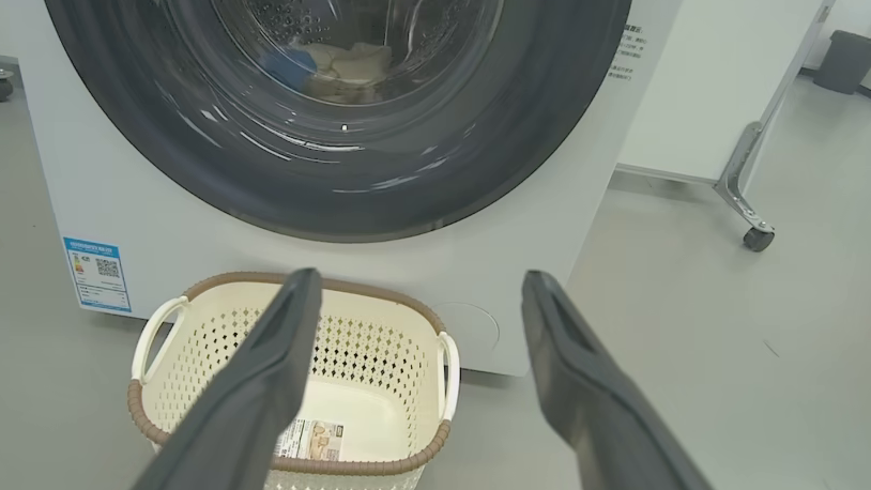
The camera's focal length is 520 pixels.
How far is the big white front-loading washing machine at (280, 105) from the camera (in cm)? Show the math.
True span ≈ 60.0 cm
Edge pixels: (29, 105), (637, 105)
Apparent span = 637 − 29 = 608 px
Distance from the camera = focal length × true span ÷ apparent span = 520 × 60.0 ÷ 608 = 51.3 cm
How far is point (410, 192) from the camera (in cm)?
50.9
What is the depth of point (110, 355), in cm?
64.7
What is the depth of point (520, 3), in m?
0.437
